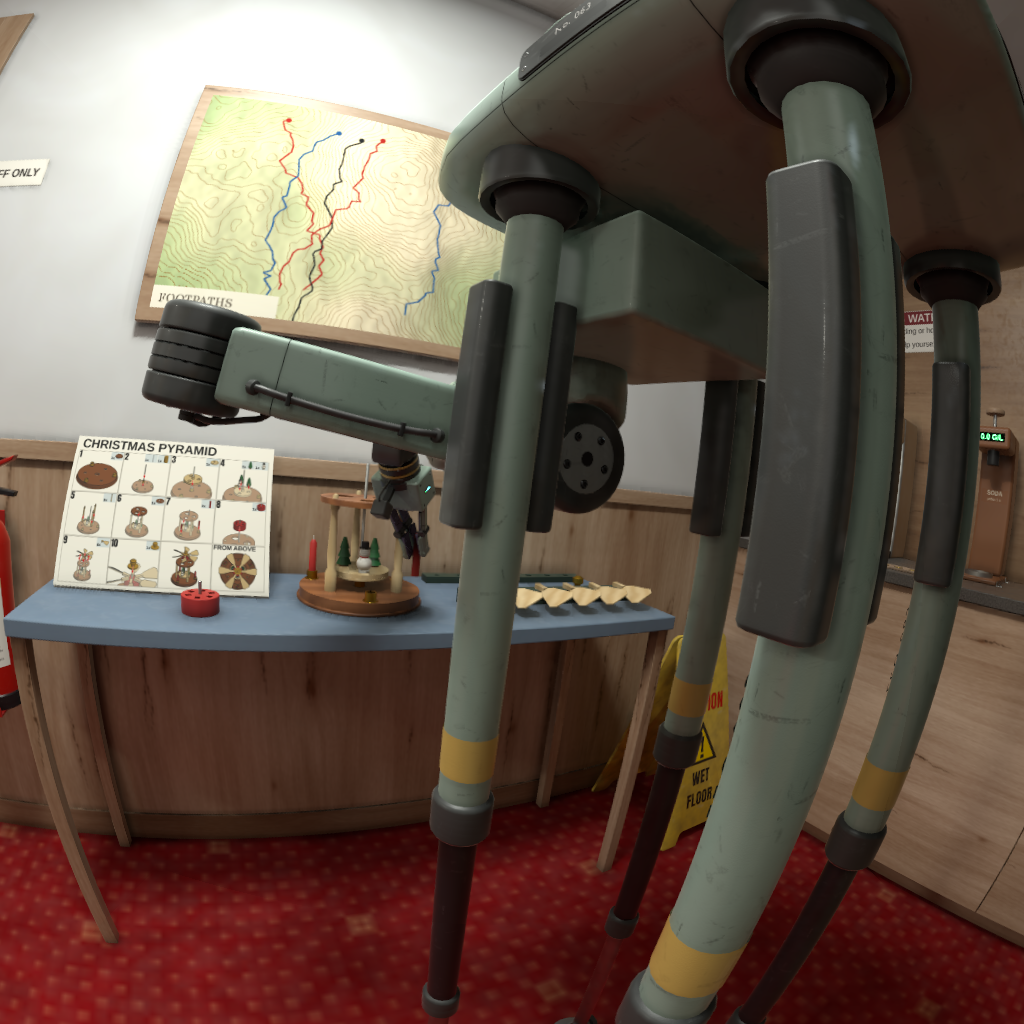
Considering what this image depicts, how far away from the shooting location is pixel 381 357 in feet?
3.67

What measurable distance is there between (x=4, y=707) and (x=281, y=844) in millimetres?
770

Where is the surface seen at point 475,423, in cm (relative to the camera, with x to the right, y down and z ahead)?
(-2.4, -5.7, 33.7)

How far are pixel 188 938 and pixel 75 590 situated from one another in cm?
76.1

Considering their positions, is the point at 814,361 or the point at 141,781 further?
the point at 141,781

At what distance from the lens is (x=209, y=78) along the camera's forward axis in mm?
796

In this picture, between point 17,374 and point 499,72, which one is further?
point 499,72

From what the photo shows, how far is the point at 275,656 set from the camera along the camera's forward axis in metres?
1.08

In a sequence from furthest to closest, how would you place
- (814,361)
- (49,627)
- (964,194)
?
(49,627)
(964,194)
(814,361)

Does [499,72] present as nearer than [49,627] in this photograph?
No

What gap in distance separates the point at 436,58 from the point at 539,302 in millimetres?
1301

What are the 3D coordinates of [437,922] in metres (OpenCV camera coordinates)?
(-0.072, 0.399, 0.399)

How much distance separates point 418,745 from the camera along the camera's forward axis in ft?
4.19

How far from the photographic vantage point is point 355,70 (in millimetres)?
953

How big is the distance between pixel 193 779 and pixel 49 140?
157.2 cm

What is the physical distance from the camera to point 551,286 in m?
0.35

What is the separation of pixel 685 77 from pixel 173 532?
0.98m

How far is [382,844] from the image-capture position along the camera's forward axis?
1.18 m

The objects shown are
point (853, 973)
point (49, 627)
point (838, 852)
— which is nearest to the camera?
point (838, 852)

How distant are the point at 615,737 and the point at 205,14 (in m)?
2.45

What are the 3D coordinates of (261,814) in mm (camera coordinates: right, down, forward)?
(-643, 776, 1088)

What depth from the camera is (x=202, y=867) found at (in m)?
0.92

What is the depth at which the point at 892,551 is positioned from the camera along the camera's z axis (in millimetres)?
1422
